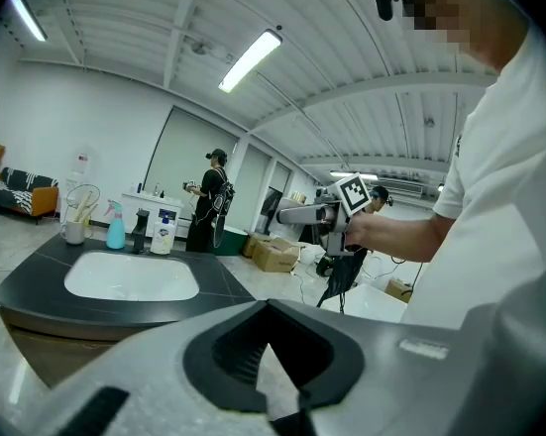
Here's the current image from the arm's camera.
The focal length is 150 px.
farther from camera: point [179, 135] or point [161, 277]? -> point [179, 135]
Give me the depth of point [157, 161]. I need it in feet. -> 7.6 feet
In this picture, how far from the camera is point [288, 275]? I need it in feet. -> 10.0 feet
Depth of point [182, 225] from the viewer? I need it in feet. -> 8.4 feet
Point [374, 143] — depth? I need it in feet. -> 7.8 feet
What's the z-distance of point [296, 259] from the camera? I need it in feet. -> 10.7 feet
